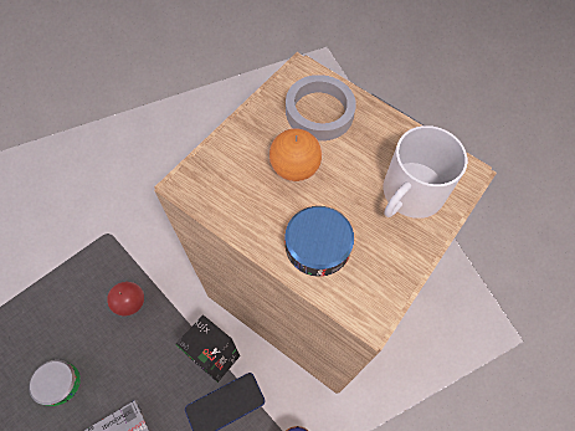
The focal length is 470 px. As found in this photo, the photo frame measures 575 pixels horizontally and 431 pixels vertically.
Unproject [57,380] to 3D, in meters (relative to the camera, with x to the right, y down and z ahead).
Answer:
(-0.447, 0.324, 0.952)

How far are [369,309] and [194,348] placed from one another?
0.397 m

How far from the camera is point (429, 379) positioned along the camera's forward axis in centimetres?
98.0

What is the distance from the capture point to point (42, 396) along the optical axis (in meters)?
0.939

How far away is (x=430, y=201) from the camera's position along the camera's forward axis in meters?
0.578

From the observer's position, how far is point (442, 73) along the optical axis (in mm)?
2368

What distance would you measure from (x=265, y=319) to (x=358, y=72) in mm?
1815

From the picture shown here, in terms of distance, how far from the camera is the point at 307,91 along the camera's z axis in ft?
2.312

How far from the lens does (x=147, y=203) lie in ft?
3.834

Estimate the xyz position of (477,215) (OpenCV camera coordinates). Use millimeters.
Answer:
(838, 0, 2004)

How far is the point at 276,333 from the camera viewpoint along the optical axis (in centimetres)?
87.4

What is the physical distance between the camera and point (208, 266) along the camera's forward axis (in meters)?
0.798

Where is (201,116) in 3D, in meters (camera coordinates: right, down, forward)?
(-0.226, -0.265, 1.287)

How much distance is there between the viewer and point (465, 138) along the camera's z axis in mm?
2189

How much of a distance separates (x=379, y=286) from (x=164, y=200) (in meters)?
0.305

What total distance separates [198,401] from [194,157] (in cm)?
54.7

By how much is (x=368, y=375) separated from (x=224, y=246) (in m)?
0.535
